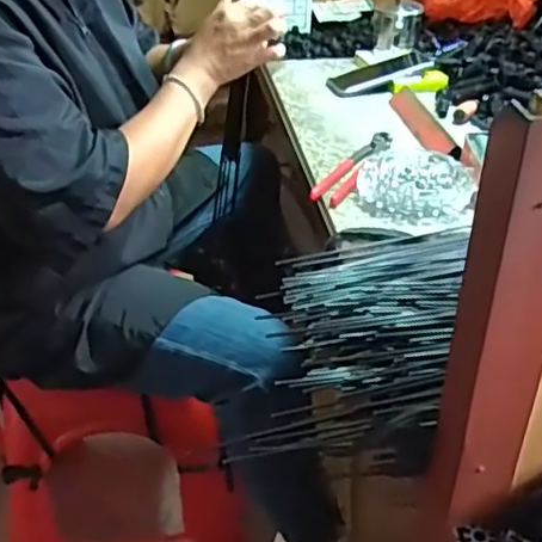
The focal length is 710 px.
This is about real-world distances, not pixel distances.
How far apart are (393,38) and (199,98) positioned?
51.9 cm

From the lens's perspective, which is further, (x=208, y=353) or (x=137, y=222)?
(x=137, y=222)

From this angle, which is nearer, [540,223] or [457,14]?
[540,223]

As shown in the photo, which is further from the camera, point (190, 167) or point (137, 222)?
point (190, 167)

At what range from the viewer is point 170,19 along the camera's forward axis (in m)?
1.898

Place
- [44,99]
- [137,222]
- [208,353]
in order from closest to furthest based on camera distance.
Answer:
[44,99] < [208,353] < [137,222]

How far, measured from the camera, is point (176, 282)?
0.903m

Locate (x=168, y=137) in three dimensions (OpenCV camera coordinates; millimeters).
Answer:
(-121, -157, 837)

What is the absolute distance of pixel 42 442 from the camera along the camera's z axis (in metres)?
1.062

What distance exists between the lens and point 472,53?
3.966 feet

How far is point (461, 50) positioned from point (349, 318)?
81.7 centimetres

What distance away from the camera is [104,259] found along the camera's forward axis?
88.7 centimetres

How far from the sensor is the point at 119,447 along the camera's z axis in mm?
1427

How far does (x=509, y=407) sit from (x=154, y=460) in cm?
116.0

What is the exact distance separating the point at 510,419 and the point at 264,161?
1.141m

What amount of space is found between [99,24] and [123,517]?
96.6 cm

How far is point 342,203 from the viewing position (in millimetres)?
824

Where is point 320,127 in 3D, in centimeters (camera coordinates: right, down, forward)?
(7.2, -20.9, 103.5)

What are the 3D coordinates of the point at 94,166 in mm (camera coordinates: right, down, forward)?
(-189, -112, 758)

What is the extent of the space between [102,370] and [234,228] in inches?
29.71

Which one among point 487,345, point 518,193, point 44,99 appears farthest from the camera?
point 44,99

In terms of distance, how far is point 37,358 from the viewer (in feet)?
3.073

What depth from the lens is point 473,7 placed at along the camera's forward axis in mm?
1436
